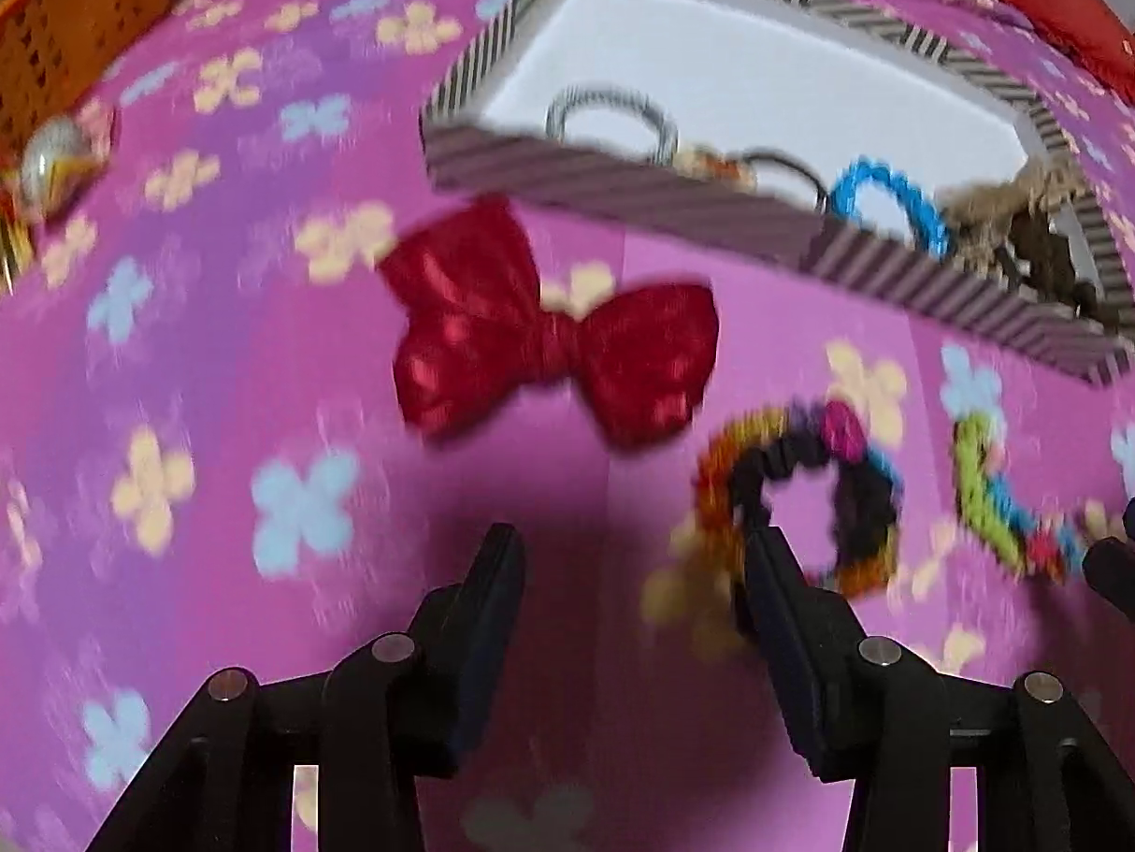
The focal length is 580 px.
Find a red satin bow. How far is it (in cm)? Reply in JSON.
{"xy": [481, 336], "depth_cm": 15.9}
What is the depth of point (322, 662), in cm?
13.1
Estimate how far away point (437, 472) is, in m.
0.160
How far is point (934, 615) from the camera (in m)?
0.161
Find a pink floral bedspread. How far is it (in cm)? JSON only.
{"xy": [179, 474], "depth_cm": 14.4}
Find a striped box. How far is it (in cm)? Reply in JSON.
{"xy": [834, 251], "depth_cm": 19.2}
